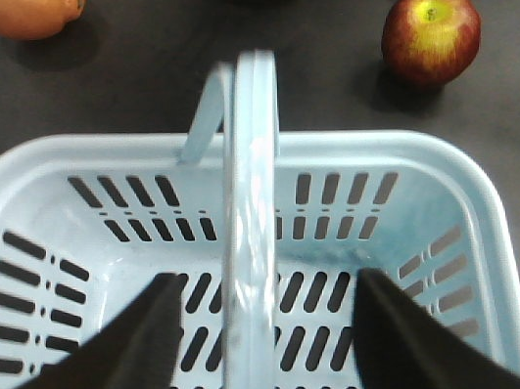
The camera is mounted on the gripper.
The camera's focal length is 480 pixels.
Is the basket @ 76,217's pixel x-coordinate less than half the image width?
Answer: yes
To reach the basket @ 76,217 from the image centre, should the gripper move away from or towards the image's right edge?
Answer: away from
